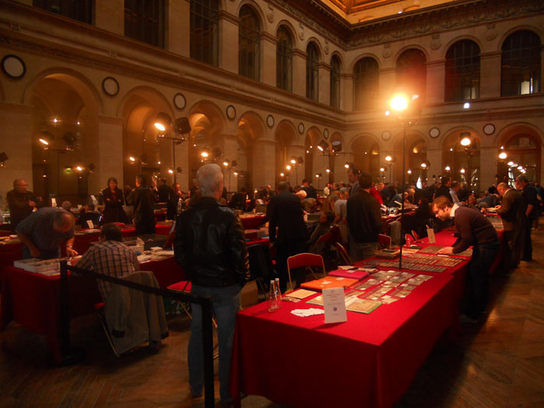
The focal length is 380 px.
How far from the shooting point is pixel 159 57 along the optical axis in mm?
14086

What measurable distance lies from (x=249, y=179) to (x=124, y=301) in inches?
680

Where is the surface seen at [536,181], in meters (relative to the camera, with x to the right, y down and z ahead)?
(17.13, -1.46, 24.59)

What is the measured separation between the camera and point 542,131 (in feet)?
68.4

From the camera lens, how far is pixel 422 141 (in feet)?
95.4

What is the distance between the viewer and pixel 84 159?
1659 cm

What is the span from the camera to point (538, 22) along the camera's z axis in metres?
20.5

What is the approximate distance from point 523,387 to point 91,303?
4.40 meters

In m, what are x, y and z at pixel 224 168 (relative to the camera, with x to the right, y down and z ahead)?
(-2.06, -1.57, 16.64)

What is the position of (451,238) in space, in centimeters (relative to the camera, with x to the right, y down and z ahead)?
(312, 61, 659)

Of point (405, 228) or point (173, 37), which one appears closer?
point (405, 228)

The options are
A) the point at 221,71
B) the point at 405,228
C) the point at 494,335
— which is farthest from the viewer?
the point at 221,71

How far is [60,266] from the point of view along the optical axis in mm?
3840

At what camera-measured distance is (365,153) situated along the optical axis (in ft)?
91.3

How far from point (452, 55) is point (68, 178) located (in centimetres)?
2257

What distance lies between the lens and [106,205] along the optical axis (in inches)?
353

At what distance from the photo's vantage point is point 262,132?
18953mm

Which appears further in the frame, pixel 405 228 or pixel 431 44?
pixel 431 44

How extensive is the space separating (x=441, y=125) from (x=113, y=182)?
20.6 metres

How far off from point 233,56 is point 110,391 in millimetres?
16270

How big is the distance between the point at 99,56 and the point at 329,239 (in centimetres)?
978

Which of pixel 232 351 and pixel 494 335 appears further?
pixel 494 335

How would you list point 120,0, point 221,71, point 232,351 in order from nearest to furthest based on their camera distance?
point 232,351 < point 120,0 < point 221,71
